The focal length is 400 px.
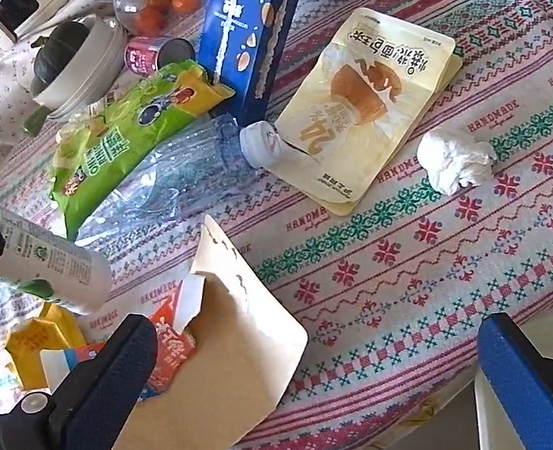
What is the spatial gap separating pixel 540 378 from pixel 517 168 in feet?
0.583

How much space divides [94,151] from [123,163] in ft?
0.149

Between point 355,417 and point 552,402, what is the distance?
0.164 metres

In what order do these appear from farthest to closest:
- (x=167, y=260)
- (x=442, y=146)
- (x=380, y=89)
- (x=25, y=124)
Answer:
1. (x=25, y=124)
2. (x=167, y=260)
3. (x=380, y=89)
4. (x=442, y=146)

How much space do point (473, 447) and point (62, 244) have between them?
499 millimetres

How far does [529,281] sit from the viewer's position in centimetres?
18.3

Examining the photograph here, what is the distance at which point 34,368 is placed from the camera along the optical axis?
1.020 feet

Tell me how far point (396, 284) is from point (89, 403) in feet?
0.614

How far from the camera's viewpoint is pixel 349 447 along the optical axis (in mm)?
225

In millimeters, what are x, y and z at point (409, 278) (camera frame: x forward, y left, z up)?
(225, -77, -32)

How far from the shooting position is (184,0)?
0.456 m

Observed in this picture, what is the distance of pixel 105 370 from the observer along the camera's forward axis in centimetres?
9.0

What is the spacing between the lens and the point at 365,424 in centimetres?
20.9

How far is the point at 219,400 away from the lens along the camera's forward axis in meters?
0.246

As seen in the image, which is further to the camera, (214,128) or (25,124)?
(25,124)

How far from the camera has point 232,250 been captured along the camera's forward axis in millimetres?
248

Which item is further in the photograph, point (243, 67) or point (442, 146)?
point (243, 67)

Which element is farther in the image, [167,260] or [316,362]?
[167,260]

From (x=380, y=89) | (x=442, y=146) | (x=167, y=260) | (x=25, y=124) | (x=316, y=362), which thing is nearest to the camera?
(x=442, y=146)

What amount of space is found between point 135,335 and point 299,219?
0.603 feet

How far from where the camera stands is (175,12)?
47.0 cm

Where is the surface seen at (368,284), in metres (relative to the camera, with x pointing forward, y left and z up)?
(0.236, -0.055, -0.036)

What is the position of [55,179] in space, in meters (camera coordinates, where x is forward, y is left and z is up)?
(0.329, 0.205, 0.039)
